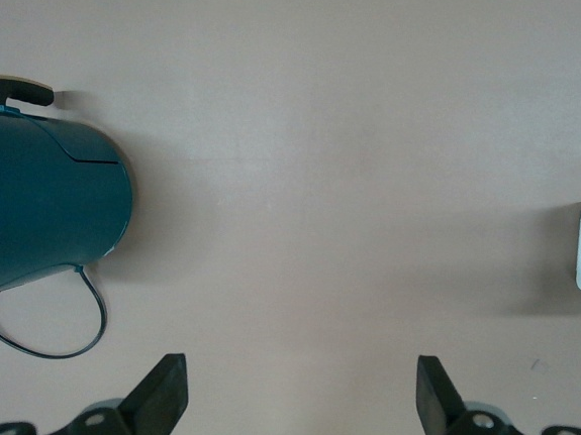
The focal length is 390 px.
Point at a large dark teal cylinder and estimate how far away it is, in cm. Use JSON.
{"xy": [66, 193], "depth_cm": 46.9}
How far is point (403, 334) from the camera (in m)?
0.63
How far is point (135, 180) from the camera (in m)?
0.62
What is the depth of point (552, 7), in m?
0.55
